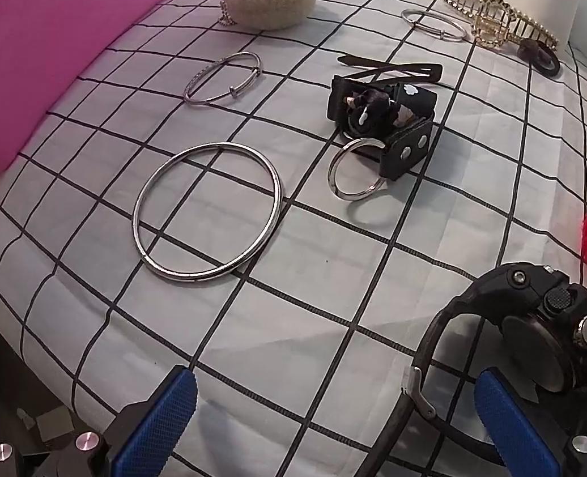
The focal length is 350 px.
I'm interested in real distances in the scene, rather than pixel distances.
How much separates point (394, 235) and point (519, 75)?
17.8cm

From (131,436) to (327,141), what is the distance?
0.489 feet

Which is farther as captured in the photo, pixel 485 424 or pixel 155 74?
pixel 155 74

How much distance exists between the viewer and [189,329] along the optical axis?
13.0 centimetres

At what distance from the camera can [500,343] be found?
0.115 m

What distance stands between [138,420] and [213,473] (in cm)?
4.8

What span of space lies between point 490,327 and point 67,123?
281mm

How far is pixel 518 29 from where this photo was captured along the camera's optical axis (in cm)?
21.1

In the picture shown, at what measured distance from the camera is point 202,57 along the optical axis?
21.6 centimetres

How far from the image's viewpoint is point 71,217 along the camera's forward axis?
16.1cm

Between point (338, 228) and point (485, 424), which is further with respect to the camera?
point (338, 228)

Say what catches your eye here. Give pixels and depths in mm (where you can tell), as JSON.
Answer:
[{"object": "black grid", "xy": [336, 289], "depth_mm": 133}, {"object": "dark hair tie", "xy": [539, 54]}, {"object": "black strap", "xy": [382, 131], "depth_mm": 143}, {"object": "large silver bangle", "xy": [206, 209]}, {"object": "thin bangle", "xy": [222, 76]}, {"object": "pink bin", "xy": [24, 16]}]

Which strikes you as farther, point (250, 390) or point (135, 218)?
point (135, 218)

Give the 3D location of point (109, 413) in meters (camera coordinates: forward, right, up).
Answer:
(0.116, -0.079, -0.069)

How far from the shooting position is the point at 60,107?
0.697ft

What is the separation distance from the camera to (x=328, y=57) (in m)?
0.203

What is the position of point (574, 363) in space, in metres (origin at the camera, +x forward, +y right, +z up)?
(0.070, 0.080, -0.034)

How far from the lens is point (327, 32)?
21.9 centimetres
